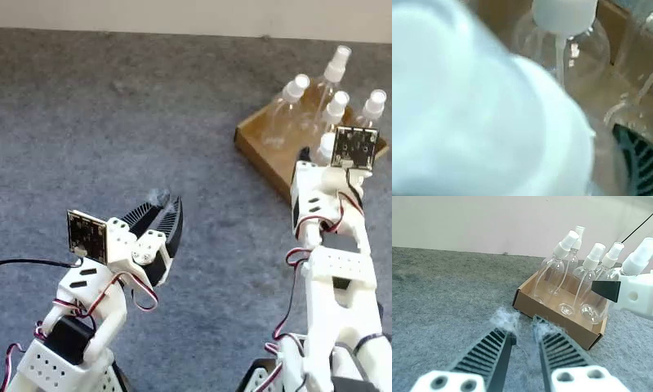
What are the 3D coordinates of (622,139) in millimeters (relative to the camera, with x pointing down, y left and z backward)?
(11, -26, -113)

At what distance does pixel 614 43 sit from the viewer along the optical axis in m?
0.257

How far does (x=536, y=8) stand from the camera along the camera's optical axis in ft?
0.496

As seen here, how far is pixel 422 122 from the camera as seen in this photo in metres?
0.066

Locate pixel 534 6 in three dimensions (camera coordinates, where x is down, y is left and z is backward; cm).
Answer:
(-3.3, -0.4, -15.2)

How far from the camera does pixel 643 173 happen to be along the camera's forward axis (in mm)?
106

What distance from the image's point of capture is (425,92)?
0.214 ft

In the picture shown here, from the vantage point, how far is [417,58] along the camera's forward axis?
0.065 metres

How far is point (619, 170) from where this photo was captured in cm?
10.7

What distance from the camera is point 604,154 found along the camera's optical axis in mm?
106

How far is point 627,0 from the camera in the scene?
1.008ft

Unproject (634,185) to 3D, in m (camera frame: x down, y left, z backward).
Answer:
(0.020, -0.026, -0.103)
